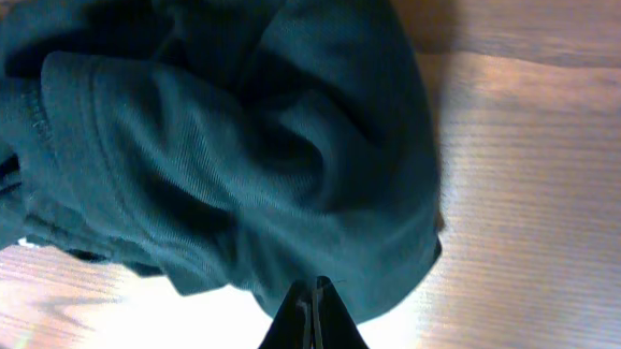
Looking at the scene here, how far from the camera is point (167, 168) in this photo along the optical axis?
136 millimetres

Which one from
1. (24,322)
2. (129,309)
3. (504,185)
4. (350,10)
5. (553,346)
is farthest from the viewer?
(24,322)

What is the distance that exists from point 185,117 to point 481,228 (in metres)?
0.146

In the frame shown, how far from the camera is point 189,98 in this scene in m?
0.126

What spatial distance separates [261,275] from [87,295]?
20.9 centimetres

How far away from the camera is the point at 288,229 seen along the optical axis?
0.466ft

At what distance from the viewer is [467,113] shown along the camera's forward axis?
5.56 inches

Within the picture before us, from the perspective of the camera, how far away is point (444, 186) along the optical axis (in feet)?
0.533

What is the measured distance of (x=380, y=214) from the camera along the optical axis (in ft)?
0.455

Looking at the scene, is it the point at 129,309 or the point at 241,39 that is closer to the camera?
the point at 241,39

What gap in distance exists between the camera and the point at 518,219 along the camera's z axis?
166mm

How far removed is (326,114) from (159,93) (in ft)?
0.203

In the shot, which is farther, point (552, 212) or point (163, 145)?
point (552, 212)

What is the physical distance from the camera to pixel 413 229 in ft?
0.492

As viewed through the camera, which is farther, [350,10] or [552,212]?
[552,212]

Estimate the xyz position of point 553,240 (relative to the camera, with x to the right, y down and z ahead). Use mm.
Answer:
(119, 32, 169)

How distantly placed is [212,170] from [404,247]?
0.088 metres

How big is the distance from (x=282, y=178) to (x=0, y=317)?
1.279ft

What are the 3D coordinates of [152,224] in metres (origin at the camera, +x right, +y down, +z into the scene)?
(-0.065, 0.021, 0.143)

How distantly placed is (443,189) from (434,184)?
0.72 inches

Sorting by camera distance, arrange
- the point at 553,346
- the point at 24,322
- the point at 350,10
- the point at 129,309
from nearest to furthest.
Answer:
the point at 350,10
the point at 553,346
the point at 129,309
the point at 24,322

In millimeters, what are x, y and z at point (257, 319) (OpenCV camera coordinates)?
(-39, 107, 256)

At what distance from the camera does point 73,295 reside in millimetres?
288
